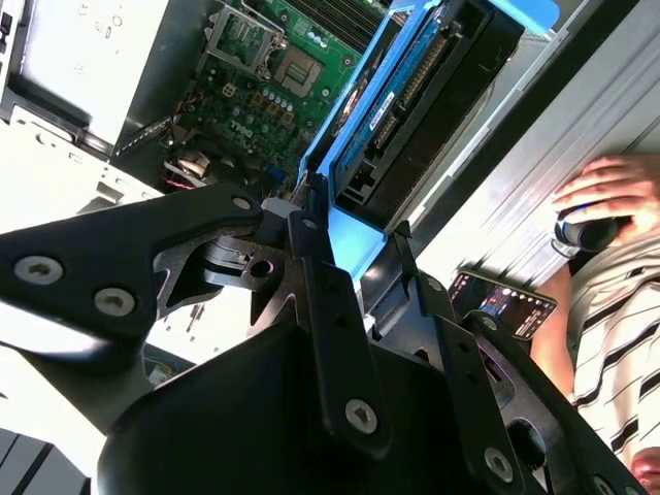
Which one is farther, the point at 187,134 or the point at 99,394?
the point at 187,134

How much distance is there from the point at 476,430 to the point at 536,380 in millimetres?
40

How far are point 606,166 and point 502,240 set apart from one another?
14.3 cm

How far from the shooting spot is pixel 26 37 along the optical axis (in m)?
0.284

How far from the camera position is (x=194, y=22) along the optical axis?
34.8 cm

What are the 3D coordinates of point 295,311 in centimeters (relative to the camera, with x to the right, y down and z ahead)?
(-0.7, 1.4, 8.8)

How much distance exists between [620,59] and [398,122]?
432 mm

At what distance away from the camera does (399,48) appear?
141 millimetres

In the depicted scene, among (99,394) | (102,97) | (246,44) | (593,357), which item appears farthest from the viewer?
(593,357)

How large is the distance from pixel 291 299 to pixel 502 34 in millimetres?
105

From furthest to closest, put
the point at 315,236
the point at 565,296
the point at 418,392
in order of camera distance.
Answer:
the point at 565,296 > the point at 315,236 > the point at 418,392

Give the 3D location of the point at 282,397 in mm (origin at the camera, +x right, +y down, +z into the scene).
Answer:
(-8, 25, 68)

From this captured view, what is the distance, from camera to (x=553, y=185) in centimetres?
49.6

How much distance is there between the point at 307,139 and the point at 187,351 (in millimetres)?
396

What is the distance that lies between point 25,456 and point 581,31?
1395mm

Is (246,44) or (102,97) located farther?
(246,44)

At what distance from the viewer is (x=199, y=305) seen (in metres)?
0.592

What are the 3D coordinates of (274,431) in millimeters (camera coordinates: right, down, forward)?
(-8, 29, 62)

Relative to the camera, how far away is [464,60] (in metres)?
0.129

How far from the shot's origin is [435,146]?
142mm

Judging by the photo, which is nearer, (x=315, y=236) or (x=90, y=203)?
(x=315, y=236)

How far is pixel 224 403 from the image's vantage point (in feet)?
0.205

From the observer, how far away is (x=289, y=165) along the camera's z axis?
1.558 feet
